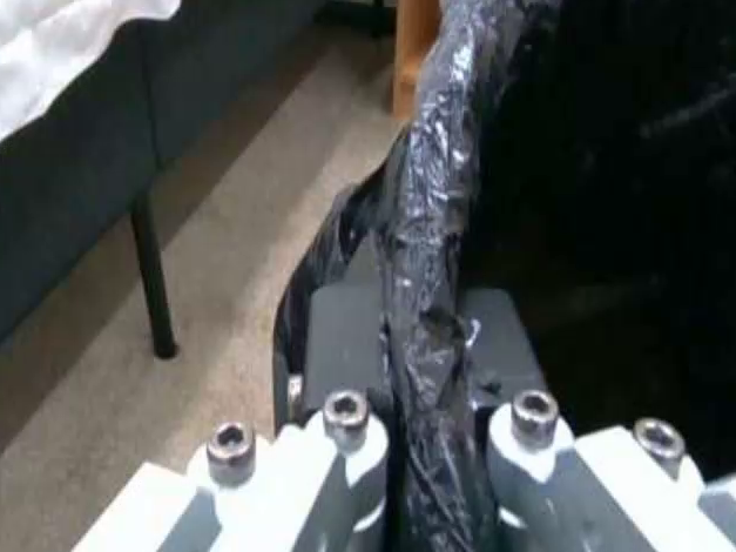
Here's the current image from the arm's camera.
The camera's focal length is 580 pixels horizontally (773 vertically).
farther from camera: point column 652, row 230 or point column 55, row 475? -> Point column 55, row 475 is the more distant one.
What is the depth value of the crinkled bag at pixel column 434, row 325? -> Its depth is about 98 mm.
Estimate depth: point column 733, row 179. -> Estimated at 183 mm.
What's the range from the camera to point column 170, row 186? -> Roughly 936 mm from the viewpoint.
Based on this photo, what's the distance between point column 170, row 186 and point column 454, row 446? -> About 922 mm apart.
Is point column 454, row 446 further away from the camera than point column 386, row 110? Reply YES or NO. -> NO
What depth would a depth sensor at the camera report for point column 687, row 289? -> 203 mm or so.
